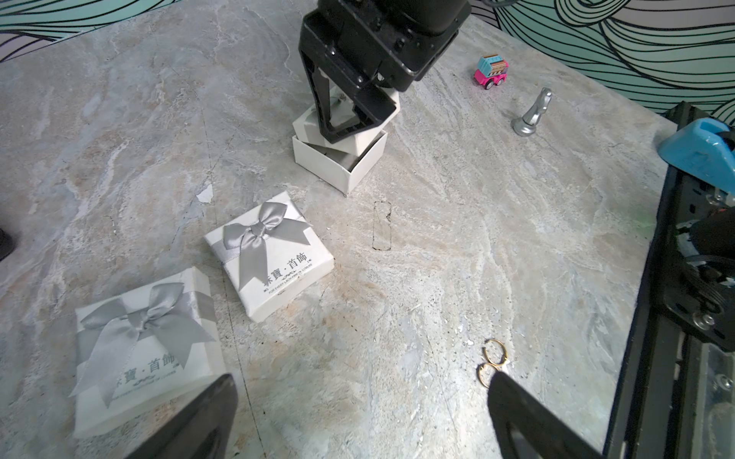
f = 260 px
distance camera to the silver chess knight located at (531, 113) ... 336 millimetres
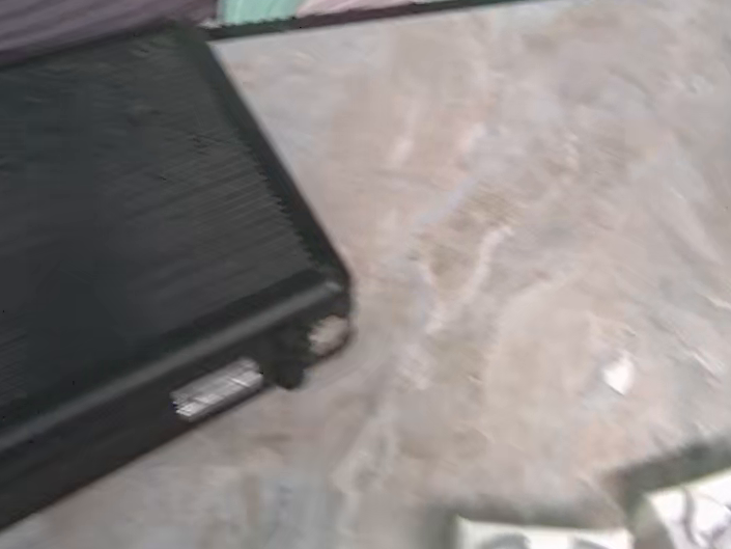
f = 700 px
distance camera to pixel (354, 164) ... 458 millimetres
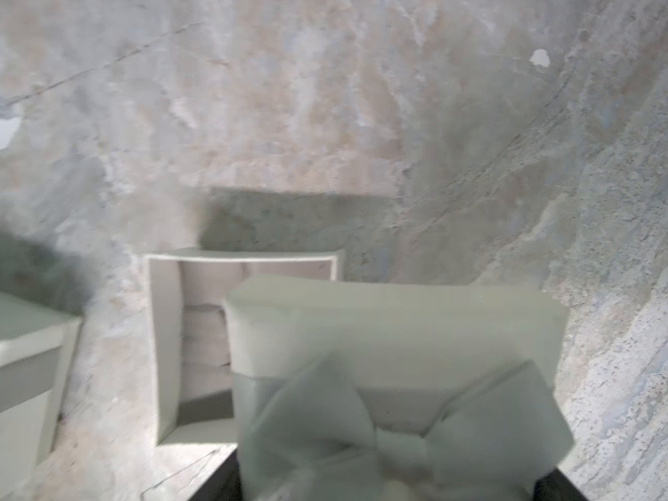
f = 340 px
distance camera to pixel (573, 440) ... 62 millimetres
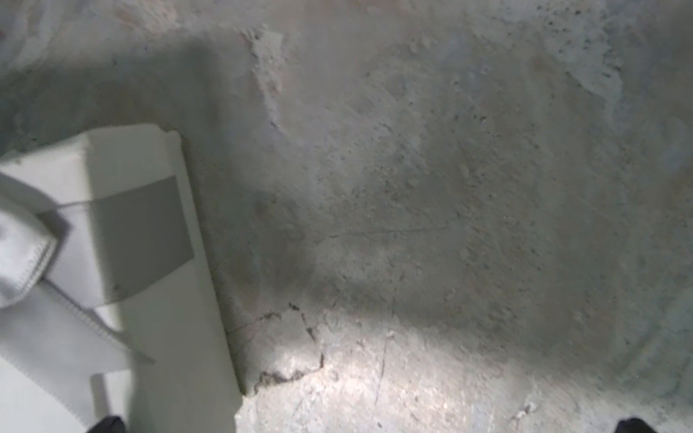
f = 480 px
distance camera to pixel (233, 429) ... 132 millimetres
